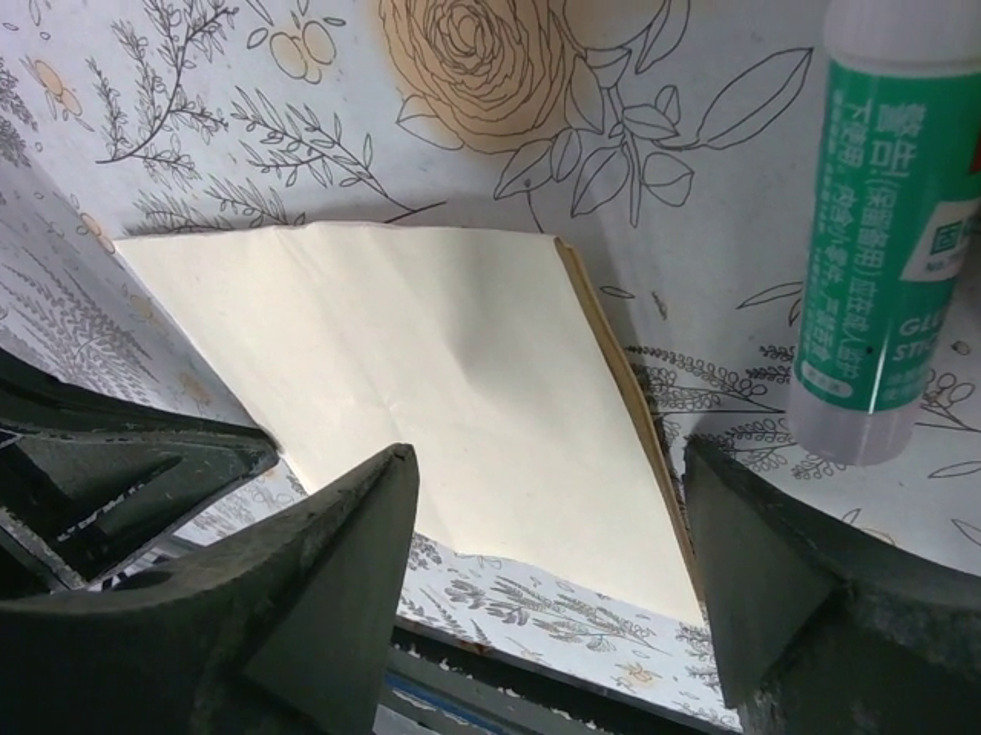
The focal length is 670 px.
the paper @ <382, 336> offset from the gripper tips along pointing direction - 0.044 m
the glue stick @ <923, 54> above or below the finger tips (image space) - above
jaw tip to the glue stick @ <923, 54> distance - 0.105 m
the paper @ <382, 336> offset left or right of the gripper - left: 0.046 m
